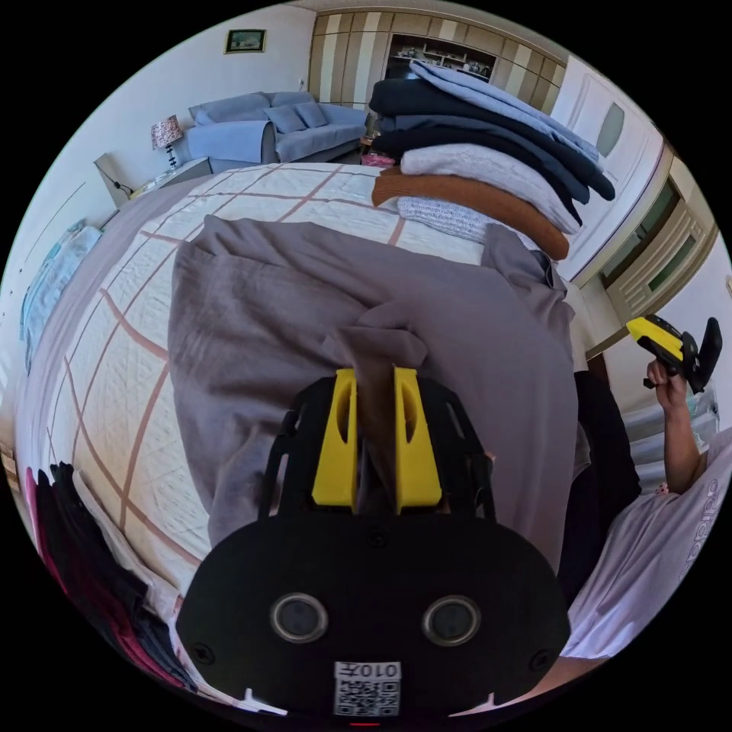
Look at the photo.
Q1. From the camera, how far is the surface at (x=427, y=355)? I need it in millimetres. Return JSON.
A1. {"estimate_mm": 211}

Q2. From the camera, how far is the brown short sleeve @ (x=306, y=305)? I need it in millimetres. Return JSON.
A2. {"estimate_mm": 232}

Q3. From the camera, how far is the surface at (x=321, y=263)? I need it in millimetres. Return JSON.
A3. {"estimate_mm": 256}

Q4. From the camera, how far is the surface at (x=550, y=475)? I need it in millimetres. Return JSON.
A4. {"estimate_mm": 181}

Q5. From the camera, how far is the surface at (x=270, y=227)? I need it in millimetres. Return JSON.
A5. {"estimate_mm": 284}

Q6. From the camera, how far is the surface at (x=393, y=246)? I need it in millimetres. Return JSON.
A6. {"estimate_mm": 274}

